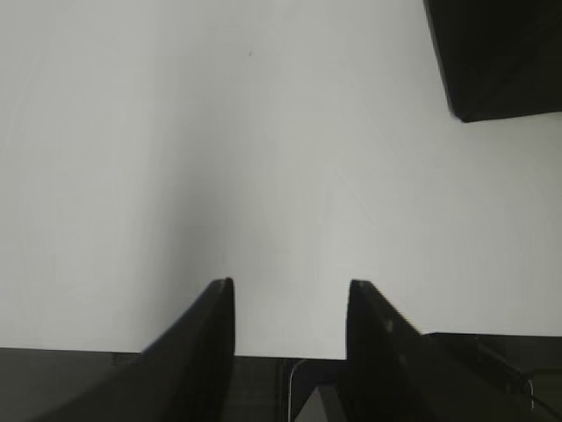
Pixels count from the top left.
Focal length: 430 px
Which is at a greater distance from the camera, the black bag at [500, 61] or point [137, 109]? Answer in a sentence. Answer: It would be point [137, 109].
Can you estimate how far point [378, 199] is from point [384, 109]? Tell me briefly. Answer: Looks like 82 mm.
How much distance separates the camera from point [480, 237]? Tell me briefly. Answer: Depth: 376 mm.
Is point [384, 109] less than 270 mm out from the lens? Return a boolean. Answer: False
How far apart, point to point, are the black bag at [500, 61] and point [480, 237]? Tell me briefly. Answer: Roughly 146 mm.
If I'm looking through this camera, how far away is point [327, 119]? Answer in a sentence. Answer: I'd estimate 388 mm.
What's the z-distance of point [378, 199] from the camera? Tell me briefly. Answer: Approximately 379 mm.
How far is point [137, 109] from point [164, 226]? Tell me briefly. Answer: Around 107 mm, point to point.
